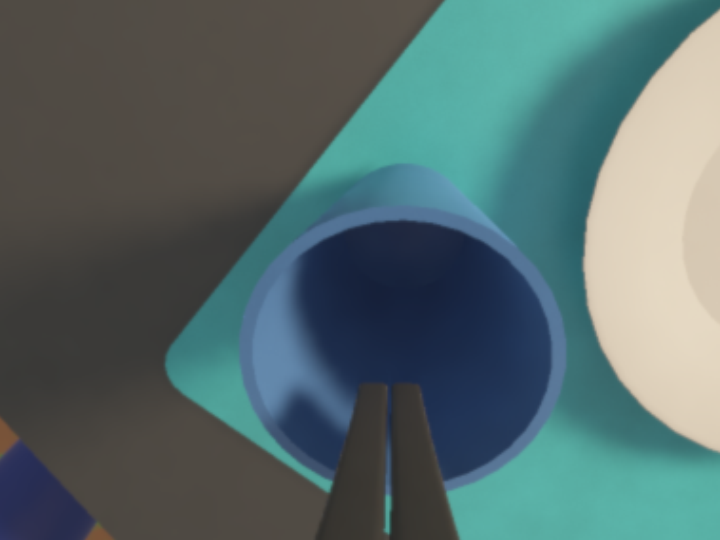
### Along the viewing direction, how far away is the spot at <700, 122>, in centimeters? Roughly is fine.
20

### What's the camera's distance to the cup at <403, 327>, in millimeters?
211

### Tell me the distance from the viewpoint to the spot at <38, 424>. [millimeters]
277

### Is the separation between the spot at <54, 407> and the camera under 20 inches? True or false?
true

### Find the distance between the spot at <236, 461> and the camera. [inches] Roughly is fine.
11

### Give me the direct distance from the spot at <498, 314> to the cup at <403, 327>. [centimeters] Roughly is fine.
4

